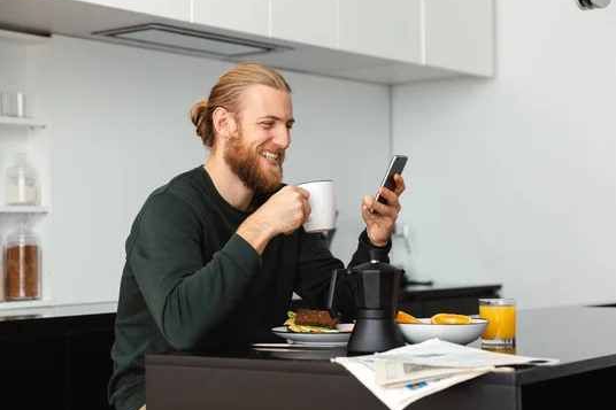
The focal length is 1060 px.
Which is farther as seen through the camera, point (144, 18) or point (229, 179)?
point (144, 18)

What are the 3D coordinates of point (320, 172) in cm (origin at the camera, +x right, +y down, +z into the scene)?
(5, -13, 439)

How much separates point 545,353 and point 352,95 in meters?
3.08

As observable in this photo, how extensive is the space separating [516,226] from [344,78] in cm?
97

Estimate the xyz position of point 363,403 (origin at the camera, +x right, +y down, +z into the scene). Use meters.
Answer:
(0.08, 0.28, 1.49)

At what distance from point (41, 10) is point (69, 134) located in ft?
1.60

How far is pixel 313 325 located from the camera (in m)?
1.83

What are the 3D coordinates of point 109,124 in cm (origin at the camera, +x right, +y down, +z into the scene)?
(-66, -27, 353)

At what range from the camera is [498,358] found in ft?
4.75

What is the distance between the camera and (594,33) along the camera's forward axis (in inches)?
167

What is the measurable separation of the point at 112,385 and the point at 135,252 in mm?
278

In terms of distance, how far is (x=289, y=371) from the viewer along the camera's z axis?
5.10 feet

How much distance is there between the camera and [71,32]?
11.0 feet

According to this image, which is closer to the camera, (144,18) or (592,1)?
(592,1)

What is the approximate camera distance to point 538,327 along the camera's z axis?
2.12m

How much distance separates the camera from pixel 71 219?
11.1ft

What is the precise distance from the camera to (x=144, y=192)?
367 centimetres

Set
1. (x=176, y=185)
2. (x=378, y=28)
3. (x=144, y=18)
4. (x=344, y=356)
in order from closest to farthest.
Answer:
(x=344, y=356)
(x=176, y=185)
(x=144, y=18)
(x=378, y=28)

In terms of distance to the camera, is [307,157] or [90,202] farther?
[307,157]

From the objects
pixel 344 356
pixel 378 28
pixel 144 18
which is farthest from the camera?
pixel 378 28

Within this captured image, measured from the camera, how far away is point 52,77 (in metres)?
3.34

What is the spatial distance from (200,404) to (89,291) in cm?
188

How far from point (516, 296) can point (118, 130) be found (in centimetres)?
188
